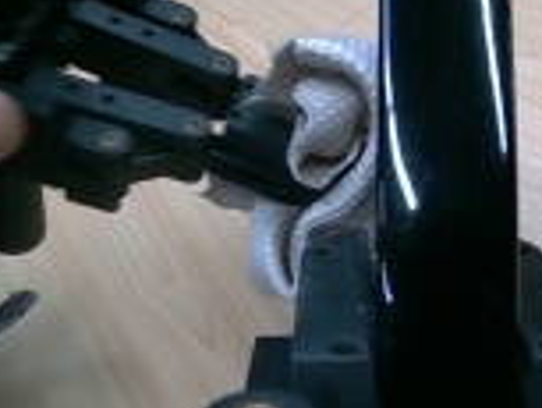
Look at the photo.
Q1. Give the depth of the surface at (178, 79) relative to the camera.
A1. 23.3 cm

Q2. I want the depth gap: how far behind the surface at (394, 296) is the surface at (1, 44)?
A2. 12.5 cm

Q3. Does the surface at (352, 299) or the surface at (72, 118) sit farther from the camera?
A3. The surface at (72, 118)

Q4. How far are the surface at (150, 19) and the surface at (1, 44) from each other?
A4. 4.6 cm

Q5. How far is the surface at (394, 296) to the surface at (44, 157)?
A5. 14.8 cm

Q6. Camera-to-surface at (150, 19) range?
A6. 23.4 cm

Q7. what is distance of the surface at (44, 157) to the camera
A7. 20.8 cm

